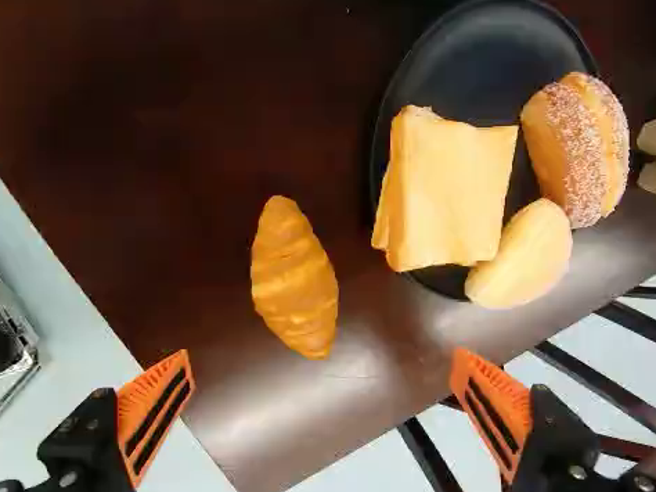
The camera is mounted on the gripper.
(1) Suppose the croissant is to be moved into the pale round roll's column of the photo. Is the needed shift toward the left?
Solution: No.
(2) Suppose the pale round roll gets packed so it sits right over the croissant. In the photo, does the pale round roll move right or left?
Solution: Left.
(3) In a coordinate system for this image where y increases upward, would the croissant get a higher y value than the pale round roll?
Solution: No.
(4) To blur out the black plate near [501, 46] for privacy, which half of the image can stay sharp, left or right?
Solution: Left.
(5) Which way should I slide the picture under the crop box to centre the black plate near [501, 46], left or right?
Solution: Left.
